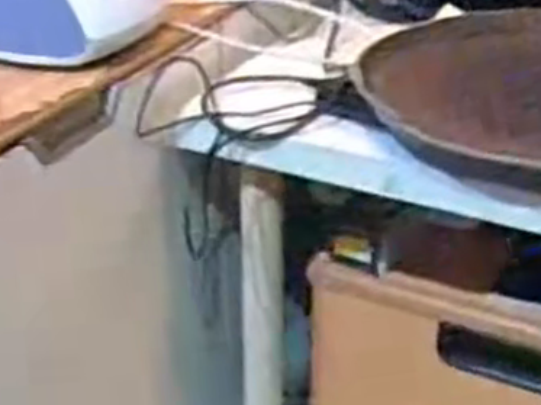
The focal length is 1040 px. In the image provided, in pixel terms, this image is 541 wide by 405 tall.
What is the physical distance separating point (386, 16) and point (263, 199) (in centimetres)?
26.4

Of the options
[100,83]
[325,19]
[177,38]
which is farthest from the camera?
[325,19]

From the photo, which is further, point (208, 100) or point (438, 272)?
point (438, 272)

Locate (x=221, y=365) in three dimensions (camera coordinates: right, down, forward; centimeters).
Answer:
(-5.5, 17.8, 115.1)

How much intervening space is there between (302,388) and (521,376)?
0.26 metres

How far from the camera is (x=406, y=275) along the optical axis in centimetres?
103.3

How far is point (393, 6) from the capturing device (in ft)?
3.55

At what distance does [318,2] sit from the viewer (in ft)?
3.62

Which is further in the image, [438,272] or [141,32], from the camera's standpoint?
[438,272]

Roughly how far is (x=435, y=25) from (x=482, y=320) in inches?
11.03

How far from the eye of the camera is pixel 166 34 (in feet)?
3.06

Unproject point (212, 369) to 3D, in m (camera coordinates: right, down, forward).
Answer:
(-0.064, 0.182, 1.143)

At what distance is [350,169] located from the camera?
87.3 cm

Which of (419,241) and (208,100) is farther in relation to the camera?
(419,241)

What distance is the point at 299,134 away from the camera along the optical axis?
0.88 metres

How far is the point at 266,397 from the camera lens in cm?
109.1

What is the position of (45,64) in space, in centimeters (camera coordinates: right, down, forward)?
(-18.4, -11.3, 83.8)

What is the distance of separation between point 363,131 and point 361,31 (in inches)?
8.82

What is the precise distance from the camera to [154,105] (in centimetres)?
90.4

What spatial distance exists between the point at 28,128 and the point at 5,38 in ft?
0.44

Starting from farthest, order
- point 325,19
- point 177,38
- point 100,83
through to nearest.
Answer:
1. point 325,19
2. point 177,38
3. point 100,83

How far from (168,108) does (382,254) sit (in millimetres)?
268

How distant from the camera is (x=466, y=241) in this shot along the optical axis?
101.0 cm
